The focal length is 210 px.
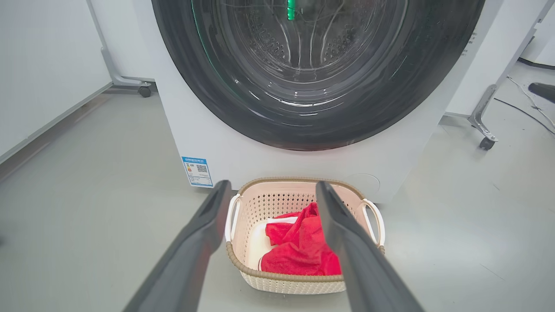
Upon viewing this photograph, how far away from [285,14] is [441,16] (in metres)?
0.231

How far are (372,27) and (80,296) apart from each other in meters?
0.720

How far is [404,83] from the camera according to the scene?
1.108 feet

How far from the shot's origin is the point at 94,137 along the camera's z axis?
2.510 feet

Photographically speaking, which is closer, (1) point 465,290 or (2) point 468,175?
(1) point 465,290

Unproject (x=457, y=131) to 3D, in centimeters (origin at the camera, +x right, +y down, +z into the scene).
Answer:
(84.9, -17.5, 99.0)

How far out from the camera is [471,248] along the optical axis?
52.9cm

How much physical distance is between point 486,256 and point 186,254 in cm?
74.0

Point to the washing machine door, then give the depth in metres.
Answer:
[260, 117], 0.399 metres

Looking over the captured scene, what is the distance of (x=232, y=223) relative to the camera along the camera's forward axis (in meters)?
0.398

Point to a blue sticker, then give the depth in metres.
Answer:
[197,171], 0.554 metres

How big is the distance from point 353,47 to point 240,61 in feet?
0.658

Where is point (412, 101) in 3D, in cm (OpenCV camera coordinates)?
(22.1, -10.9, 34.6)

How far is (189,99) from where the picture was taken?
41.9 cm

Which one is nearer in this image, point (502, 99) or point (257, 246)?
point (257, 246)

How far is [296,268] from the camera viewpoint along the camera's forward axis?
387 mm

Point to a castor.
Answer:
[144, 90]

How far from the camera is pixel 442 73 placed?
0.310 m

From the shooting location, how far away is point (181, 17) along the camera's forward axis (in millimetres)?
316

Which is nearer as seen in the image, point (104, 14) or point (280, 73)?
point (280, 73)
